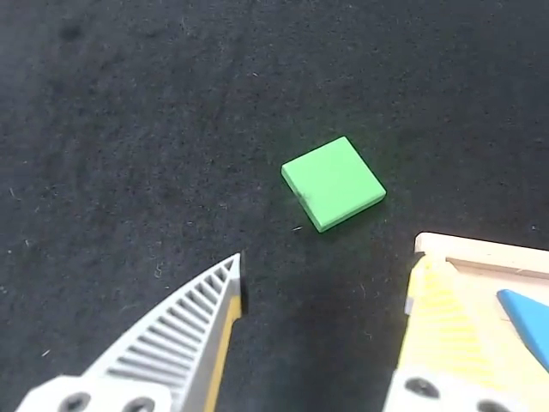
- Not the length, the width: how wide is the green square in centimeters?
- About 3.5 centimeters
